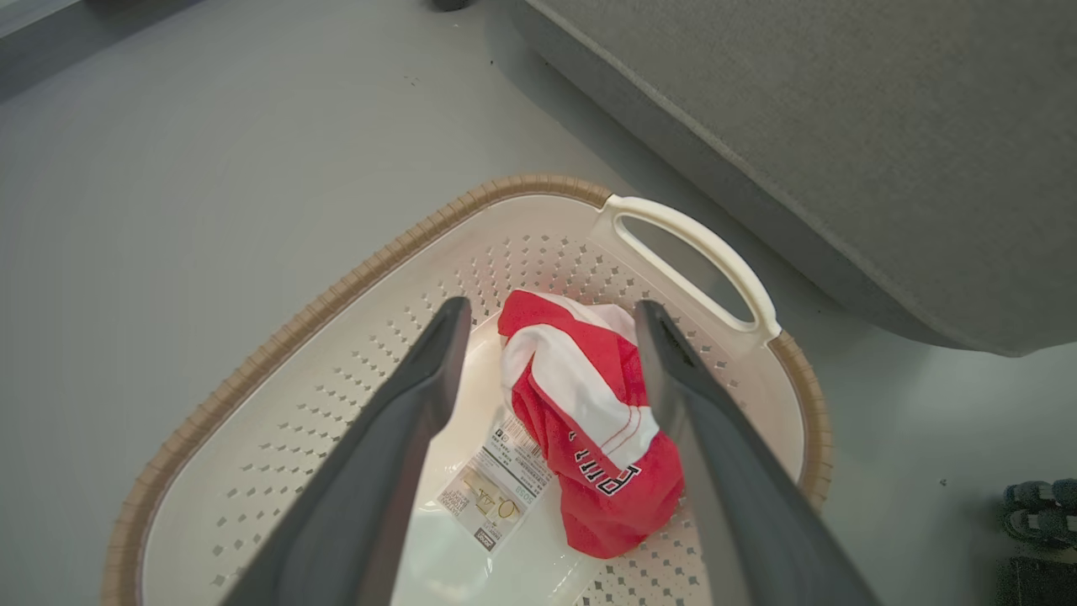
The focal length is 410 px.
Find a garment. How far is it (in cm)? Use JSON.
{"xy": [590, 411], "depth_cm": 22.9}
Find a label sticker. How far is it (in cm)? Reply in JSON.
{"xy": [496, 487], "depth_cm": 30.5}
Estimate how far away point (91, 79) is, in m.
0.404
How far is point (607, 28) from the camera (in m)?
0.304
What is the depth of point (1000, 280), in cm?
22.6
